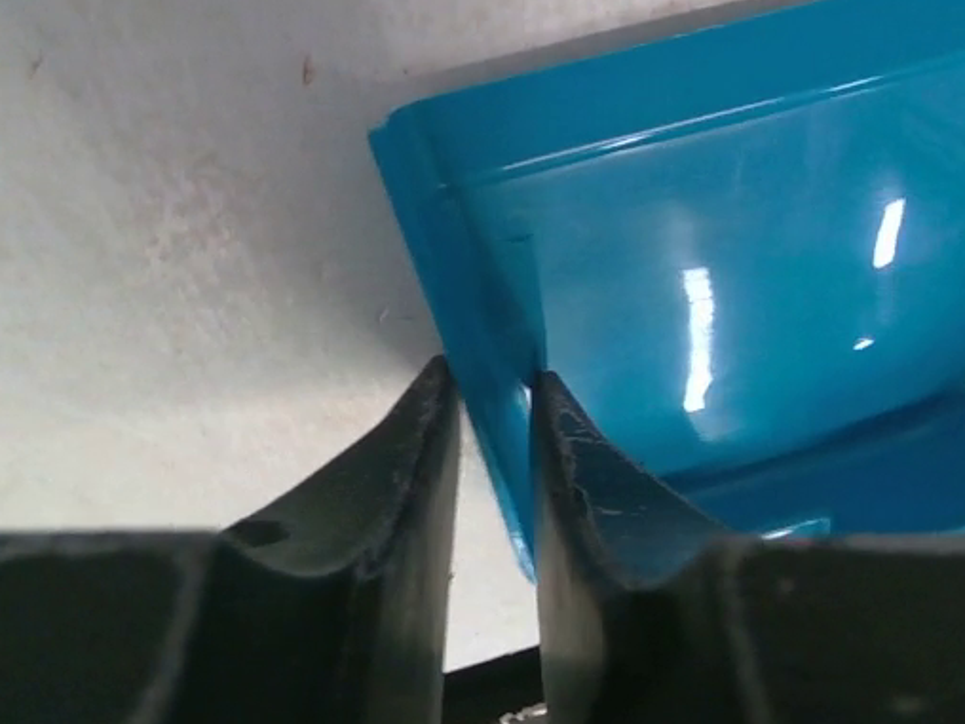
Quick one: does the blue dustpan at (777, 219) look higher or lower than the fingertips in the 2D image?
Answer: higher
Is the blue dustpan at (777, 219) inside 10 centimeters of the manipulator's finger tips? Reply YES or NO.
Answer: YES
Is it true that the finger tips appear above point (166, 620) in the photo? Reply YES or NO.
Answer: YES
